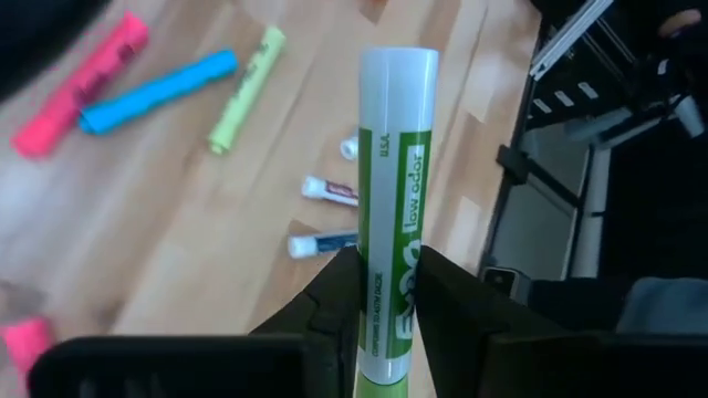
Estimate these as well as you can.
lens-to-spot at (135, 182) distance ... 0.260 m
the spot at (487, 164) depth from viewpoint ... 0.445 m
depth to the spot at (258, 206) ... 0.303 m
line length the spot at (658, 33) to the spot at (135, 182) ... 0.763 m
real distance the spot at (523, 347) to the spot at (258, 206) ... 0.276 m
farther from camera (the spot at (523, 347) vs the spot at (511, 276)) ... the spot at (511, 276)
